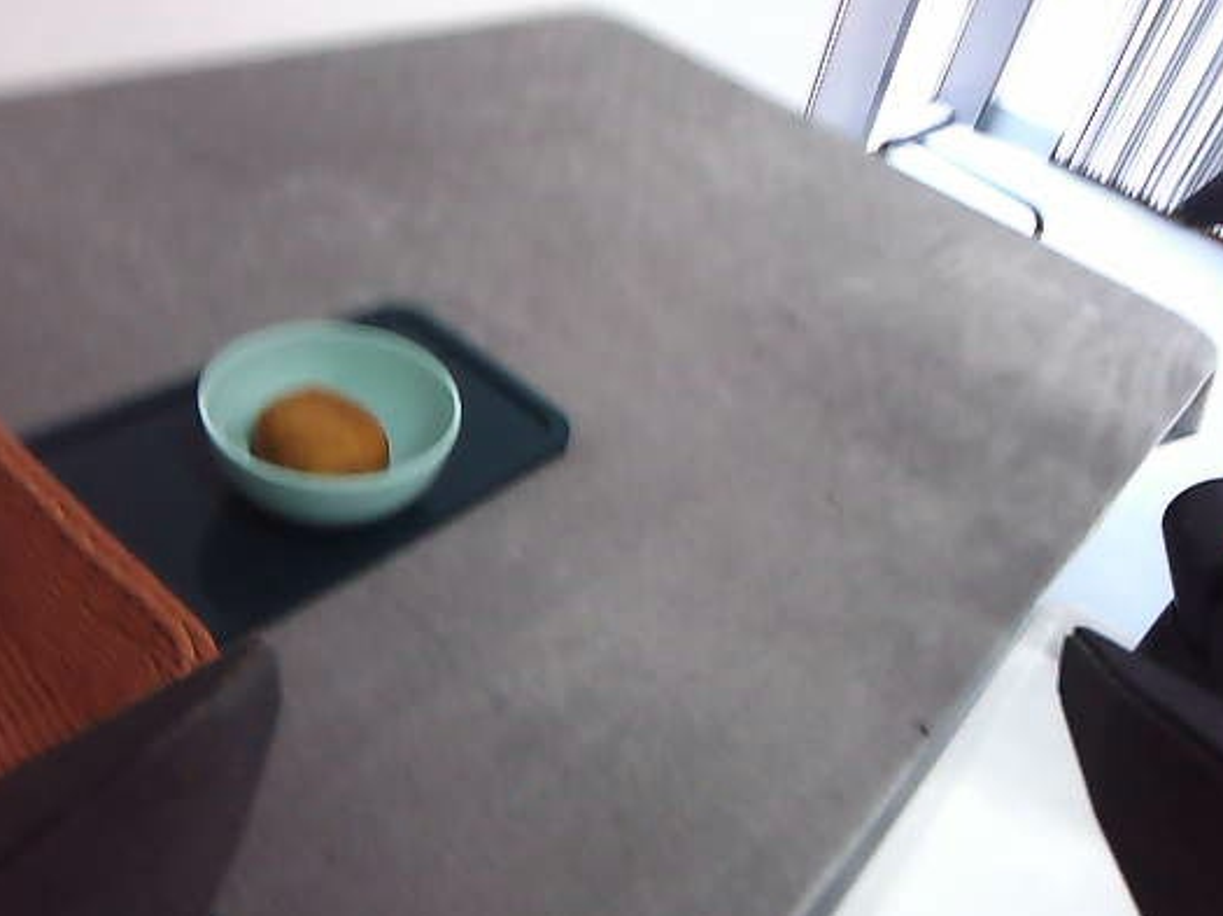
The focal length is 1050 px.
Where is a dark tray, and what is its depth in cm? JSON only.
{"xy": [136, 460], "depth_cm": 53.0}
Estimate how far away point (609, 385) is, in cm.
67.7
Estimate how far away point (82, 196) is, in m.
0.69
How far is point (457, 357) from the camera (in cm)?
65.6
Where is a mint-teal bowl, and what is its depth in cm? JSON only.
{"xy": [373, 367], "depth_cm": 56.7}
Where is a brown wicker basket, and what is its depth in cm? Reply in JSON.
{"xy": [43, 628], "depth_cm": 41.6}
